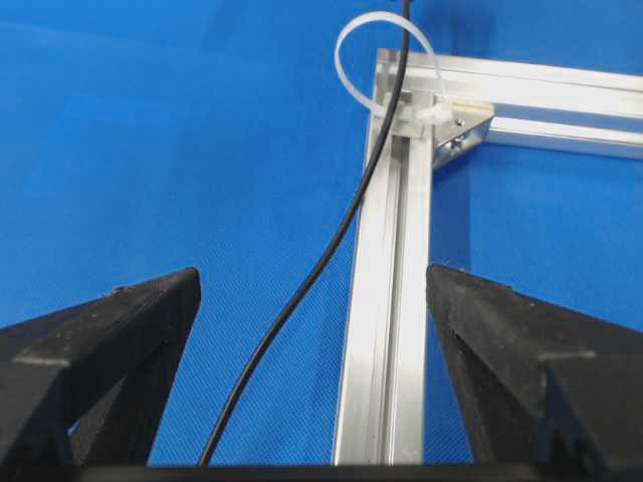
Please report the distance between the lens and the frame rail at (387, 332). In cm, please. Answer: 23.7 cm.
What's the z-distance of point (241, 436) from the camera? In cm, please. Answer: 23.9 cm.
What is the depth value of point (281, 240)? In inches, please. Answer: 11.3 in.
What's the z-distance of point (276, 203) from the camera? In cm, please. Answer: 29.7 cm.
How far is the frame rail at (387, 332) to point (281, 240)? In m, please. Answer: 0.073 m.
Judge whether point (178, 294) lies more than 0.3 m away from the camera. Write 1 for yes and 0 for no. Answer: 0
